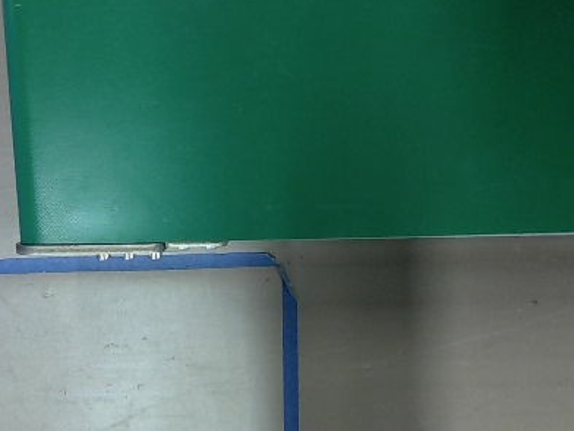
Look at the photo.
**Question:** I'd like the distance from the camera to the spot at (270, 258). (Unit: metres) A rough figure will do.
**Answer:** 0.44 metres

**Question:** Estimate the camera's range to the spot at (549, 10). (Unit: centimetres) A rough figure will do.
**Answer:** 37 centimetres

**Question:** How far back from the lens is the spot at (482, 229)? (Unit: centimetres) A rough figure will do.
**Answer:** 37 centimetres

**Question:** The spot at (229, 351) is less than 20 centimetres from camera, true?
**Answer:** No

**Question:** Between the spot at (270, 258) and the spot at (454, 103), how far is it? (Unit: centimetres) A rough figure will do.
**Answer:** 15 centimetres

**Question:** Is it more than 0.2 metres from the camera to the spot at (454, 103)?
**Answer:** Yes

